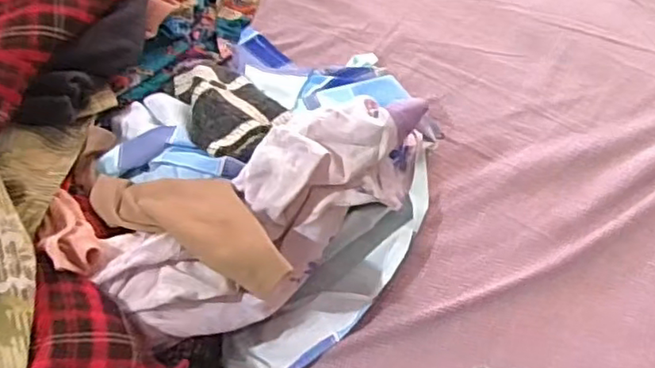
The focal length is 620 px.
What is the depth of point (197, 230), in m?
0.493
